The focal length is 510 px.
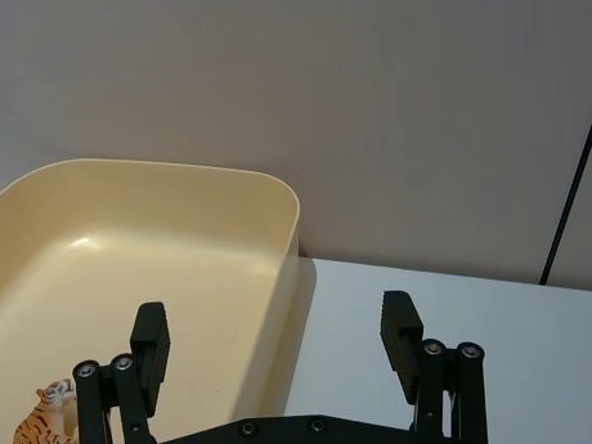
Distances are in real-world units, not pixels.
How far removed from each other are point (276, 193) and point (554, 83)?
197 mm

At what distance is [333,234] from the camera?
42.9 cm

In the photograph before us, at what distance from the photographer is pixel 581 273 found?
0.402 m

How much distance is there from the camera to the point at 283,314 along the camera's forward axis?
0.351 metres

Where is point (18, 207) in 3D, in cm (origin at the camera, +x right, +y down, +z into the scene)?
(-22.8, -1.2, 40.1)

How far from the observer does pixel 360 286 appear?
41.0 centimetres

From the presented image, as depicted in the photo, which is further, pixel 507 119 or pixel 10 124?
pixel 10 124

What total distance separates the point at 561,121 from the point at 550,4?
0.253ft

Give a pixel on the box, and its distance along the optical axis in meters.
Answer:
(174,174), 0.409 meters

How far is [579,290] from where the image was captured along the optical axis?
15.54 inches

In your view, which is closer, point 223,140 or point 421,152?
point 421,152

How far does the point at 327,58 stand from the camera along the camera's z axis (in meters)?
0.327

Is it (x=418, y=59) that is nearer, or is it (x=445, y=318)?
(x=418, y=59)

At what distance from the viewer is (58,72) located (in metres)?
0.375

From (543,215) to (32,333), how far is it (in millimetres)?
392

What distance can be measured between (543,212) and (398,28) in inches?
6.83

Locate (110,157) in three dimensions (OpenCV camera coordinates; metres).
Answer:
(-0.160, -0.055, 0.425)

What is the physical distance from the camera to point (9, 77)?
1.272ft
